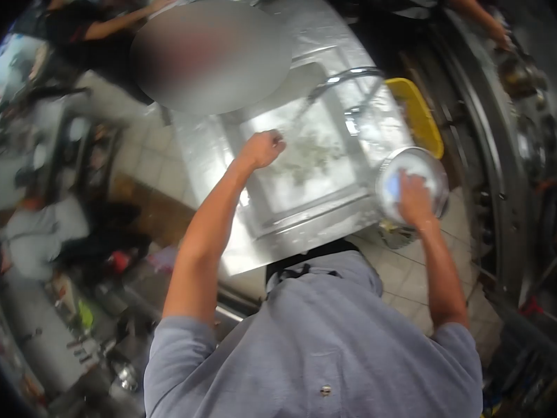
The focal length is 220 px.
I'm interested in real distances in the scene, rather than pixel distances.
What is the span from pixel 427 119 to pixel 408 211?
641 millimetres

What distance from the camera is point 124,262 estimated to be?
4.659ft

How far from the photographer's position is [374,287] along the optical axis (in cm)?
48.4

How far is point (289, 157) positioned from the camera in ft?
2.74

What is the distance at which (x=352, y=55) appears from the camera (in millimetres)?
507

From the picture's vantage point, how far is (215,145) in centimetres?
60.7

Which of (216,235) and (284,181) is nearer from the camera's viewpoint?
(216,235)

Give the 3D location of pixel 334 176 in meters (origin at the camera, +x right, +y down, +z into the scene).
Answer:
(0.220, -0.126, 0.818)

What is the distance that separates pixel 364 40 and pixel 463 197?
135.1cm

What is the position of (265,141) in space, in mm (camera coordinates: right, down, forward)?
(-32, -156, 485)

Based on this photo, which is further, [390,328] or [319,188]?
[319,188]

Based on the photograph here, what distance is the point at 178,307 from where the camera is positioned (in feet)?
0.84

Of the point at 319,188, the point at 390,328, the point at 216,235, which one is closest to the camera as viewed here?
the point at 390,328

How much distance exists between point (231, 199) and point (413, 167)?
44.2cm

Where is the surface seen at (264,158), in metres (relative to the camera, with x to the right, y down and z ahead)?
(-0.032, -0.114, 0.473)

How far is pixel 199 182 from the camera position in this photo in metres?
0.63

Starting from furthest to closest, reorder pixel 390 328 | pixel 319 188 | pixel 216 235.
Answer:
pixel 319 188 > pixel 216 235 > pixel 390 328

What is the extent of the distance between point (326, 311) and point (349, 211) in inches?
13.06

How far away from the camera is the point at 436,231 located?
35.0 centimetres

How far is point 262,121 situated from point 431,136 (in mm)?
762

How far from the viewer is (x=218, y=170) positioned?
24.89 inches

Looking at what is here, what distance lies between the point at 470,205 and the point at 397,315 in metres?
1.47
